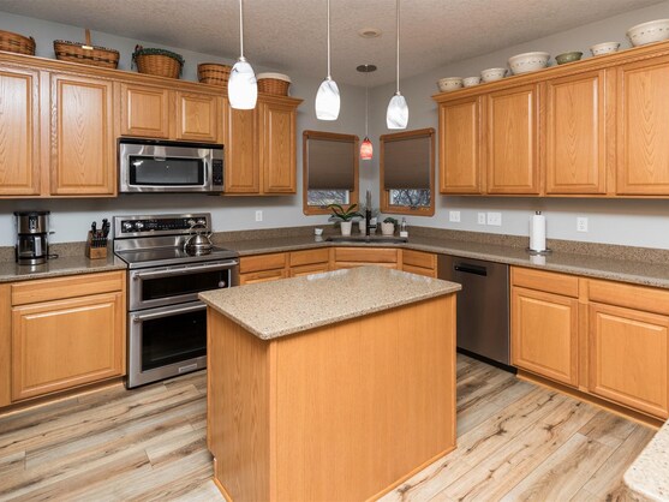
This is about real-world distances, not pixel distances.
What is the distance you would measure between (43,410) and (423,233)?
11.9 feet

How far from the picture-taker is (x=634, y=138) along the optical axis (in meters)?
2.83

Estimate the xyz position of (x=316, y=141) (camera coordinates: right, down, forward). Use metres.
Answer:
(-0.20, -1.19, 4.76)

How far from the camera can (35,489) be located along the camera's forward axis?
200cm

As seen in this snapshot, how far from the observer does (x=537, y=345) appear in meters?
3.13

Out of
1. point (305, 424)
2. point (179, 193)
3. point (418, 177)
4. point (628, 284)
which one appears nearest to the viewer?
point (305, 424)

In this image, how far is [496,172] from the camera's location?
3.62 metres

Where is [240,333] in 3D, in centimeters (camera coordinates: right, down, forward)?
(-38, 34, 178)

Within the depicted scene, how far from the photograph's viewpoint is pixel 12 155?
2754 mm

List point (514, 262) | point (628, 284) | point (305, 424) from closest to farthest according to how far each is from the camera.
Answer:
point (305, 424), point (628, 284), point (514, 262)

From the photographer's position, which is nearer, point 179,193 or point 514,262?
point 514,262

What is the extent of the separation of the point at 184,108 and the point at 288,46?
105 cm

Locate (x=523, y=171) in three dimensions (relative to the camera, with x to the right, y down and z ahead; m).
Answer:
(1.45, -0.61, 3.44)

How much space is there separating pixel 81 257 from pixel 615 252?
12.8 ft

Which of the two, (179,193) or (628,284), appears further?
(179,193)

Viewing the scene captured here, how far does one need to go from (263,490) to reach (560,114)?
306 centimetres

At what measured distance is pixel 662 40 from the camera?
2688 millimetres

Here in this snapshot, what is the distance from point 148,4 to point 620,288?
11.4 ft

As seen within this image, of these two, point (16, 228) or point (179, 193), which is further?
point (179, 193)

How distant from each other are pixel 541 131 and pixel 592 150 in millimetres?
406

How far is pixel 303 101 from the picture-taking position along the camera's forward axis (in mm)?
4378

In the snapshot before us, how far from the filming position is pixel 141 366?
3049 millimetres

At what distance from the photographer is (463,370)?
3.43 metres
